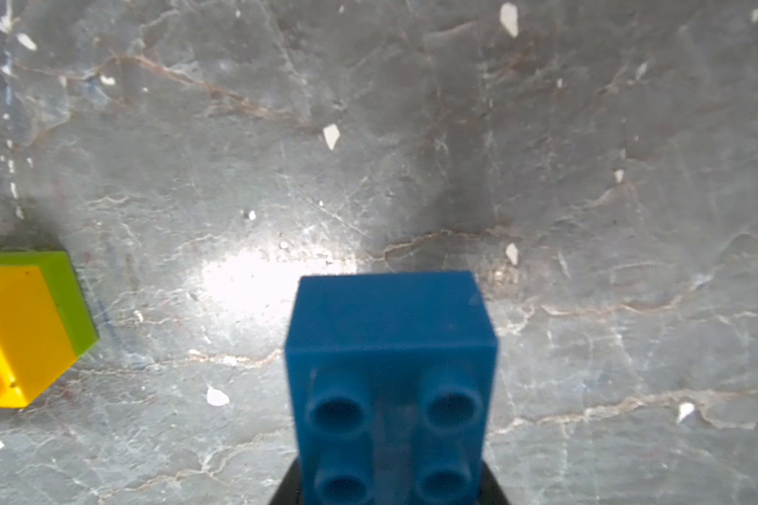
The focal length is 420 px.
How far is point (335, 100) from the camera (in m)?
0.107
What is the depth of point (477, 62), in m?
0.102
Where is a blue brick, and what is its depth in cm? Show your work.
Position in the image: (392, 340)
Opposite edges: (298, 442), (483, 436)
Size in pixels = √((483 - 298)² + (442 - 436)²) = 185 px
True size ≈ 2.9 cm
Depth = focal length × true size / size in pixels = 420 × 2.9 / 185 = 6.6 cm
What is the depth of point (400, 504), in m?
0.074
